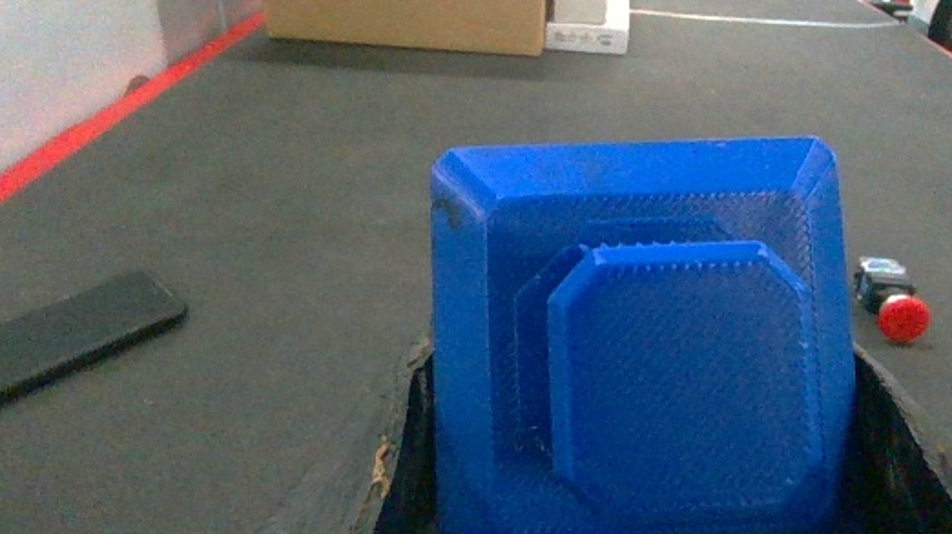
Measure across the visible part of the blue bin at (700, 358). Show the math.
True span ≈ 4.5 cm
Endpoints: (434, 367), (851, 353)
Span in pixels = sqrt((851 - 434)^2 + (367 - 353)^2) = 417 px
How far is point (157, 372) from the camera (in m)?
0.518
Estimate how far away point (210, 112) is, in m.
0.949
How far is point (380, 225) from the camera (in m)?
0.719
